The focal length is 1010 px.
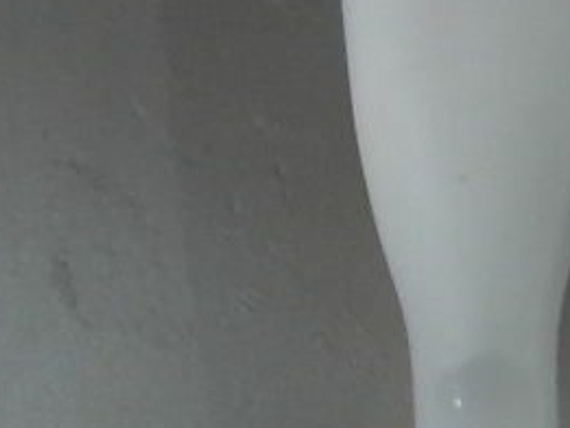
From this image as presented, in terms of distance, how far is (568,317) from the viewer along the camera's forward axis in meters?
0.207

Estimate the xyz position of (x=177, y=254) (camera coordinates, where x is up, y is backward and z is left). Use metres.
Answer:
(-0.009, -0.217, 0.022)

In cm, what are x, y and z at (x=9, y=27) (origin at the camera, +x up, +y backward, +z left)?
(3.6, -21.5, 5.3)

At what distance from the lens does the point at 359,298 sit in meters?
0.213

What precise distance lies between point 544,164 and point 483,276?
19 millimetres

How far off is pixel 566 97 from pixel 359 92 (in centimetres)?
3.1

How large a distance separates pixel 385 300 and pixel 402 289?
2.13 inches

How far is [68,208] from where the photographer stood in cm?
21.9

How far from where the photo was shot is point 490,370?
0.497ft

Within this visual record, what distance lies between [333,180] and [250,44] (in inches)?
1.22

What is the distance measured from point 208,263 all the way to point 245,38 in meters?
0.046

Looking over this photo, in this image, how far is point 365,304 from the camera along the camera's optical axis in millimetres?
213

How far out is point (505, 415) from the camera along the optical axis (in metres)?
0.150

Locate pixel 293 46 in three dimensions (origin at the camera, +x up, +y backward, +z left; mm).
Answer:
(33, -207, -2)

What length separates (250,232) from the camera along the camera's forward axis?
214mm

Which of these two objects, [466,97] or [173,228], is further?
[173,228]

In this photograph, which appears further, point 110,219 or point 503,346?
point 110,219

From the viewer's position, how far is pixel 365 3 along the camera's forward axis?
0.152 metres

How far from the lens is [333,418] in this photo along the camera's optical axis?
0.714 feet

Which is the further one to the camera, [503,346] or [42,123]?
[42,123]

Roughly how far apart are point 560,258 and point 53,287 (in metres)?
0.114
